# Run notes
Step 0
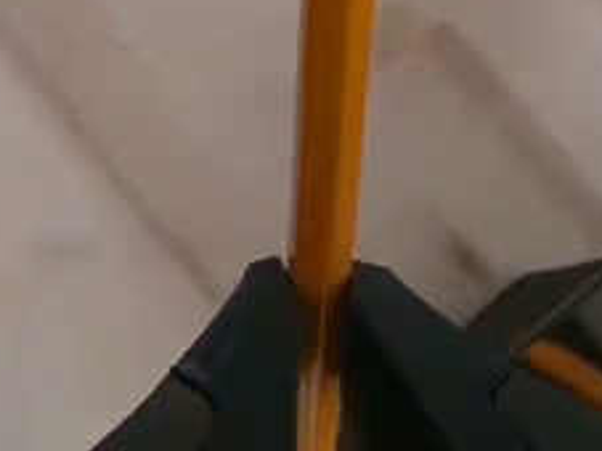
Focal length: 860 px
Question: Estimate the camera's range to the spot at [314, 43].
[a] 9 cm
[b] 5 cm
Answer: a

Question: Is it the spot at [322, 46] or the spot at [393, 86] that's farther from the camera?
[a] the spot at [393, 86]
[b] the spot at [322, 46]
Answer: a

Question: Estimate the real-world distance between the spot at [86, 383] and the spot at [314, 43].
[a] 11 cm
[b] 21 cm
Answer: b

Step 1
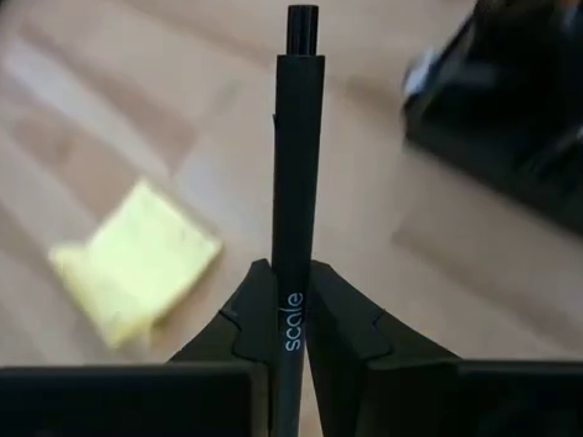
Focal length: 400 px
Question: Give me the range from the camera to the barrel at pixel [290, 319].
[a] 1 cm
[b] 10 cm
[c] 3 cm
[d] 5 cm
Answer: b

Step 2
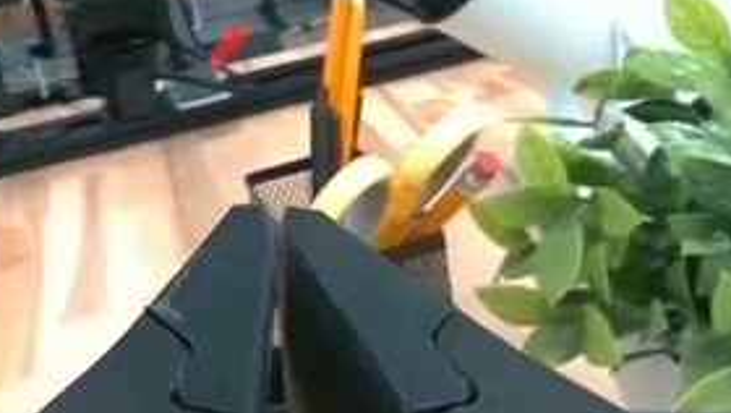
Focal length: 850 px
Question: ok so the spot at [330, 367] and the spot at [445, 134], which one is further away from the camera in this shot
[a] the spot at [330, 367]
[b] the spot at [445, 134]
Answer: b

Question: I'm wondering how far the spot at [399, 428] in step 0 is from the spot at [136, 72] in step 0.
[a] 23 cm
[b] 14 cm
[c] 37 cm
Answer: a

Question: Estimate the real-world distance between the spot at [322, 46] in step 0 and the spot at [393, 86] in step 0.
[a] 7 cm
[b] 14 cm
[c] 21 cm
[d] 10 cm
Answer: c

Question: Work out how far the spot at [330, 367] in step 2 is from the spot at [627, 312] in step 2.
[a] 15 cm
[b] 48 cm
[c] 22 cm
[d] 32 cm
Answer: c

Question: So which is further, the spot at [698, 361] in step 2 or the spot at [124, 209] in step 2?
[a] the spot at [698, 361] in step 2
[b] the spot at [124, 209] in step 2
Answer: b

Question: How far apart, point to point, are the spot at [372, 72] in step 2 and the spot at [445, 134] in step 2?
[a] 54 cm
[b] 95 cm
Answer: a

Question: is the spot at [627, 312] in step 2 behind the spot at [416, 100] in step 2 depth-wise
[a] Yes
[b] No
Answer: b

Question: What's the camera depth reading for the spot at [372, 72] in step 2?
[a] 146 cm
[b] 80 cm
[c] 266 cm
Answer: b

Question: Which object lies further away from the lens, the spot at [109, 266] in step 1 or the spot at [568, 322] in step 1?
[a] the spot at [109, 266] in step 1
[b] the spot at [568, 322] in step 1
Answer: a

